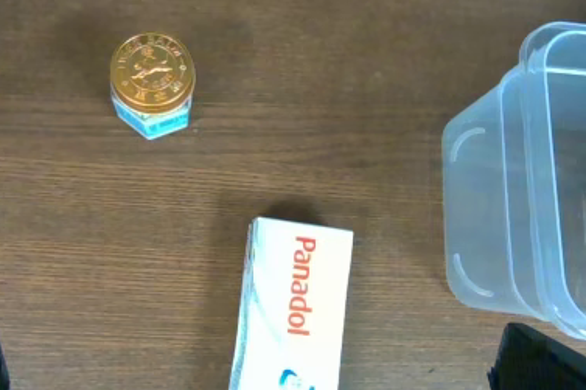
Should someone who says the gold lid appears left of the gripper in the wrist camera view be corrected?
a) no
b) yes
a) no
To blur out the gold lid for privacy, which half of the image can stay sharp, left or right?
a) left
b) right
b) right
